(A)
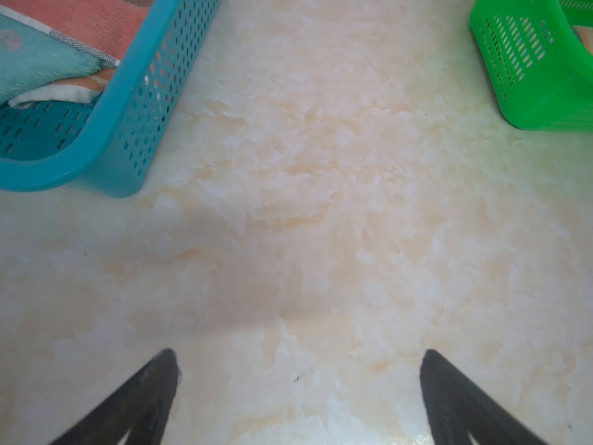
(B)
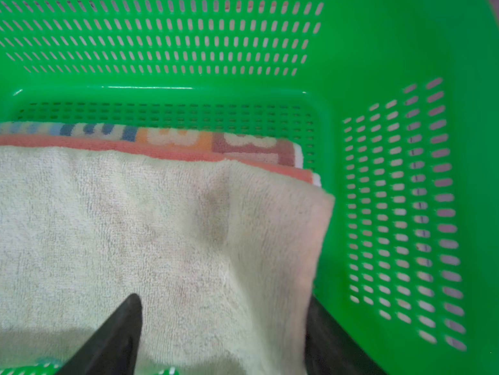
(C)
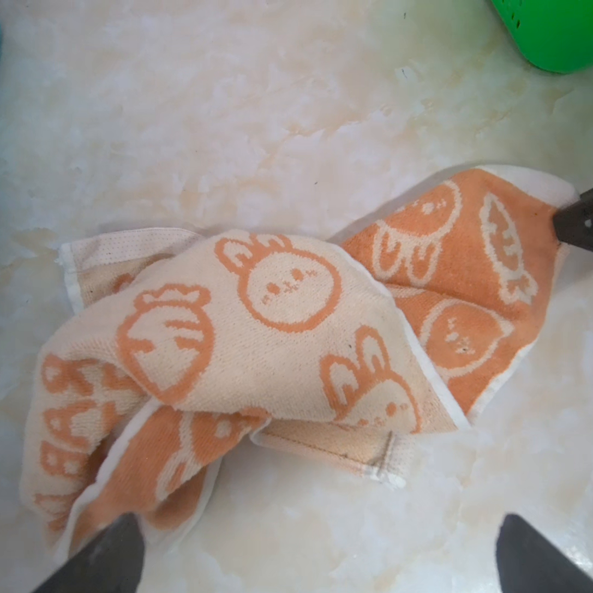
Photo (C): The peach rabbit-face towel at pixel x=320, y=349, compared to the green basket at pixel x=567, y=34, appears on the left side in the image.
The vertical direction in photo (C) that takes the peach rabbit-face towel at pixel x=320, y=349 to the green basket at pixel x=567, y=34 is up.
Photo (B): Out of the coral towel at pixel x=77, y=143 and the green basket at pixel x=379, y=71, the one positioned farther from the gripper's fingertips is the green basket.
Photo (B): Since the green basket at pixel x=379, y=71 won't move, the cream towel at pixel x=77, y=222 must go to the right in the image to meet it.
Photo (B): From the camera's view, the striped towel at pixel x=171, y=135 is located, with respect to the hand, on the left.
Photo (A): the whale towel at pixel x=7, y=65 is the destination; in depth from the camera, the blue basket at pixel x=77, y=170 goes farther
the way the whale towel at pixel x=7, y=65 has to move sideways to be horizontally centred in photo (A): right.
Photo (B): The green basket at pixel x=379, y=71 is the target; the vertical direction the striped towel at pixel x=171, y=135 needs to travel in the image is up.
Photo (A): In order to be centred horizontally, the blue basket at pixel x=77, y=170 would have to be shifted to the right.
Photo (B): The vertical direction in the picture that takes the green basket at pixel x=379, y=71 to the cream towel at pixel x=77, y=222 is down.
